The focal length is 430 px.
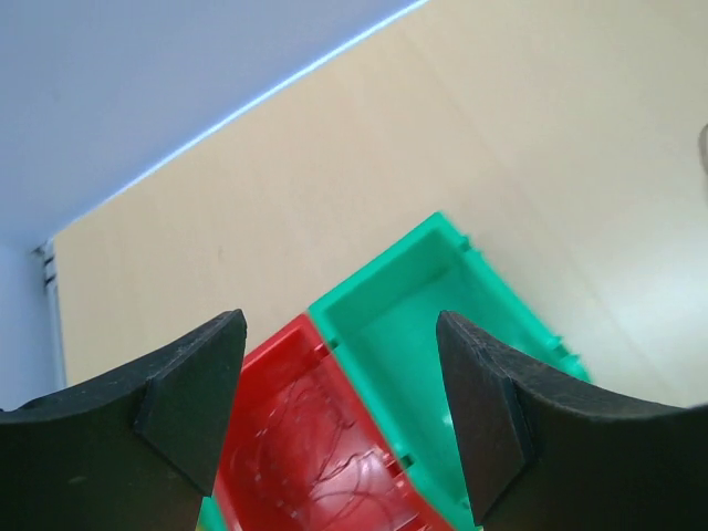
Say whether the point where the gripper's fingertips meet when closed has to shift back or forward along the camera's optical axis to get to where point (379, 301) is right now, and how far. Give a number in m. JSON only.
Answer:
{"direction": "forward", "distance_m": 0.194}

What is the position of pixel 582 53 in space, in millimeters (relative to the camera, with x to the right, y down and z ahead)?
(212, -205, 402)

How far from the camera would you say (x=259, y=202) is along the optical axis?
464 millimetres

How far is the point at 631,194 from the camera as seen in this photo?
1.135ft

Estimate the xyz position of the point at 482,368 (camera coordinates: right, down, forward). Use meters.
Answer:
(0.029, 0.022, 0.099)

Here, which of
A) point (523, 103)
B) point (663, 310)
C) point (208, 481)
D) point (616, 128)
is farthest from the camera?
point (523, 103)

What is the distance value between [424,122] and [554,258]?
0.611 ft

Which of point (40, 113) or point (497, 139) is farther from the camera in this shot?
point (40, 113)

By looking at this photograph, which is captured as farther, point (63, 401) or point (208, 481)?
point (208, 481)

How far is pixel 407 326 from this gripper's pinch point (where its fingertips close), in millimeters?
222

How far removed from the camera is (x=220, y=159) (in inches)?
19.85

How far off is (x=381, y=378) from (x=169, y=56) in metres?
0.382

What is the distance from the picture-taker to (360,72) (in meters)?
0.481

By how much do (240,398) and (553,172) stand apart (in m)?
0.321

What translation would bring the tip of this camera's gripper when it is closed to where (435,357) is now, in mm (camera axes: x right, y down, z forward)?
(69, 53, 199)

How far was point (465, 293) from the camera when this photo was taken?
356 mm

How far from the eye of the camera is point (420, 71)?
0.455m

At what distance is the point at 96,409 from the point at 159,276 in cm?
44.2

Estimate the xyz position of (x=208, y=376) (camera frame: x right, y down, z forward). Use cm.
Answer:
(-4.0, 2.8, 11.5)

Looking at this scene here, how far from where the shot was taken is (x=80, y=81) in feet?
1.389

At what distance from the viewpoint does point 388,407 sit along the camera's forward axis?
0.275 meters

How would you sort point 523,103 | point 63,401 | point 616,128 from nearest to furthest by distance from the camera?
point 63,401 → point 616,128 → point 523,103

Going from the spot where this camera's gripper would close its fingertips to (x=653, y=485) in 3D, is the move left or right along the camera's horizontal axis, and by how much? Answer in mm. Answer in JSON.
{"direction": "right", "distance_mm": 39}

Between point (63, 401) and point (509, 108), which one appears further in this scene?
point (509, 108)

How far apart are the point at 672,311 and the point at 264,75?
0.462 metres

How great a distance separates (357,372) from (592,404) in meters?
0.223

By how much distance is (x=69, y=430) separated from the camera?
0.198 feet
